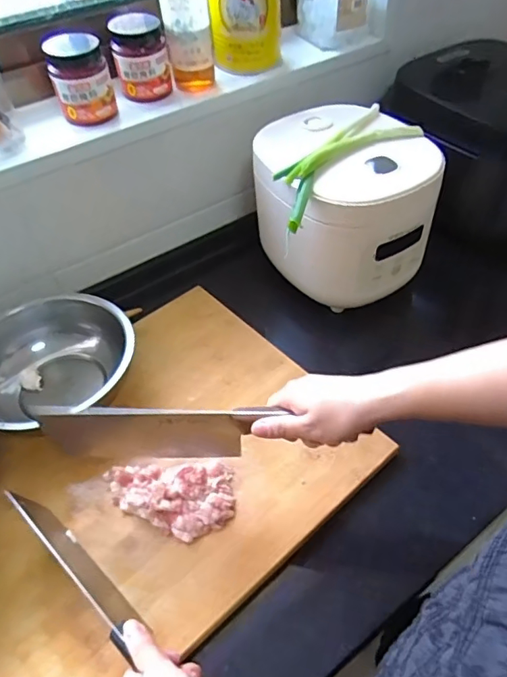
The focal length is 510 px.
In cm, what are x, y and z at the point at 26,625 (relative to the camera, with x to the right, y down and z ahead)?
(-20.9, 27.1, 48.0)

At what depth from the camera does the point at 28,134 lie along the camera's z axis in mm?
672

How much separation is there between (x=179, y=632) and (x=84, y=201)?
56.8 centimetres

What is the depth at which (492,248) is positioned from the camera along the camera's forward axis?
847 millimetres

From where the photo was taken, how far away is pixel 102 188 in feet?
2.419

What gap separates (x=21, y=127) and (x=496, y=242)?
2.357ft

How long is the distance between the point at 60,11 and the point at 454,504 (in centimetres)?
77.1

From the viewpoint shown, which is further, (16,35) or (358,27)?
(358,27)

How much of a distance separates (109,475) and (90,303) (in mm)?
229

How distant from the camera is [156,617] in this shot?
476 mm

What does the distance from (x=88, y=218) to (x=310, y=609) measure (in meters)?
0.596

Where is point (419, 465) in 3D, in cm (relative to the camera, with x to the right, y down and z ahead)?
(19.3, 14.9, 56.8)

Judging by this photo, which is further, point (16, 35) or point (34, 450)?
point (16, 35)

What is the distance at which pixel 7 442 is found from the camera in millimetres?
601

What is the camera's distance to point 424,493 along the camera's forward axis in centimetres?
55.2

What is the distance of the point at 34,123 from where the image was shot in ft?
2.240

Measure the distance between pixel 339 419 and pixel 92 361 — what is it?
1.354 ft

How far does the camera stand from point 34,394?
67.3cm

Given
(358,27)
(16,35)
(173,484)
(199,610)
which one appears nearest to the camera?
(199,610)

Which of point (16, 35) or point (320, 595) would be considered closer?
point (320, 595)

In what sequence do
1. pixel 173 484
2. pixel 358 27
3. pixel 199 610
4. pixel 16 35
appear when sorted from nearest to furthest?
pixel 199 610, pixel 173 484, pixel 16 35, pixel 358 27

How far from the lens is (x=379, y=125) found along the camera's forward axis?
0.686 m

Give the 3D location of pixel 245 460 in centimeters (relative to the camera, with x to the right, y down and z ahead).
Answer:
(-0.6, 14.2, 57.7)
